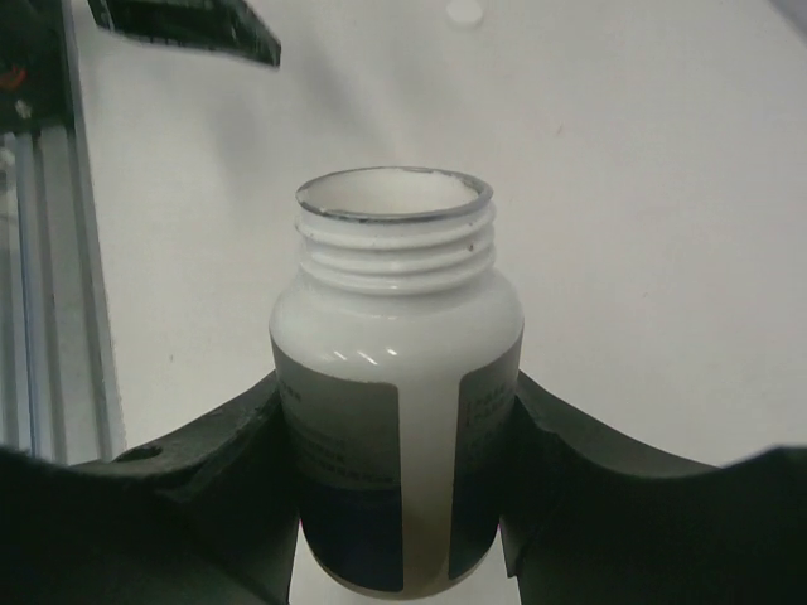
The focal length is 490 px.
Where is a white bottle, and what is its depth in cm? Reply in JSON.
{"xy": [396, 324], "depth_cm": 8.1}
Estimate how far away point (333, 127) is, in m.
0.443
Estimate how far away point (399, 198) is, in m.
0.097
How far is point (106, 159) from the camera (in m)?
0.426
